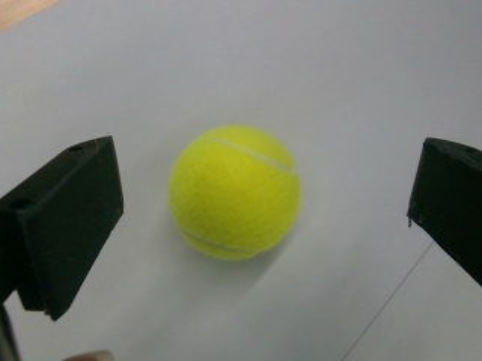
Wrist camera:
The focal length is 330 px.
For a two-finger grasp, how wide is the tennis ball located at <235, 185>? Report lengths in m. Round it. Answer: Probably around 0.06m.
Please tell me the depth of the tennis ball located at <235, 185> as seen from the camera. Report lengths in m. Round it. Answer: Roughly 0.14m.
